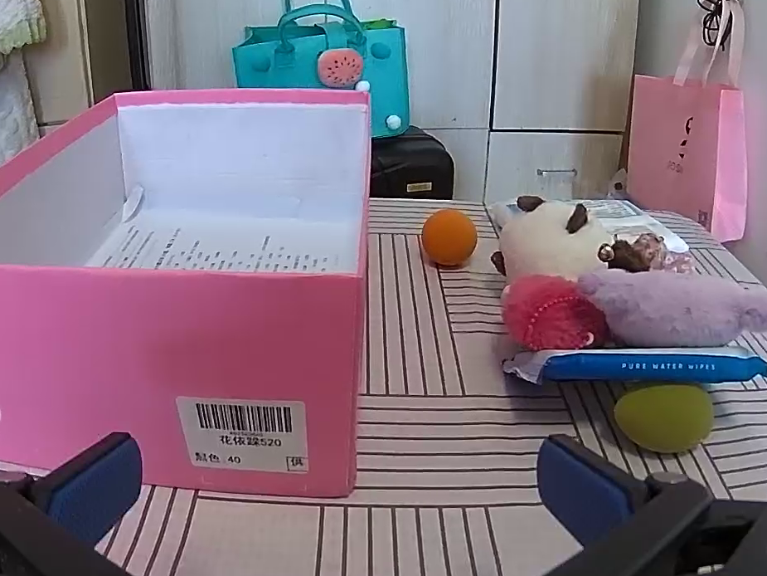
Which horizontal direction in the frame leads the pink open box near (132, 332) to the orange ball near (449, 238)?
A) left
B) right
B
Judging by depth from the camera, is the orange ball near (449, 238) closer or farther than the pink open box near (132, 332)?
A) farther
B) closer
A
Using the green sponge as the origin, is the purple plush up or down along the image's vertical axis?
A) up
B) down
A
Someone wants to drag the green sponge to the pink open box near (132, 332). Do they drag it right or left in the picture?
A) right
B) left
B
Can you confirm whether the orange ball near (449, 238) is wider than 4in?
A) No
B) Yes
A
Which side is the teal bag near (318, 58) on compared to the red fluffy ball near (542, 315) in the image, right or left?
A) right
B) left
B
